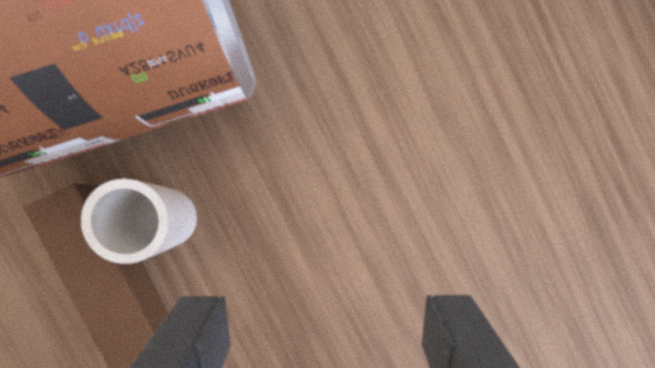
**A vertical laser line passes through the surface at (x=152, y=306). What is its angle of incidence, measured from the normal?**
90 deg.

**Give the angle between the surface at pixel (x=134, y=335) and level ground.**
0 deg.

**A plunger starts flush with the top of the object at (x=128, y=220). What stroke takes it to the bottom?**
3 centimeters.

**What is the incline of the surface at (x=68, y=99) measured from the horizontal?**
53 deg.

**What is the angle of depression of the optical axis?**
86 deg.

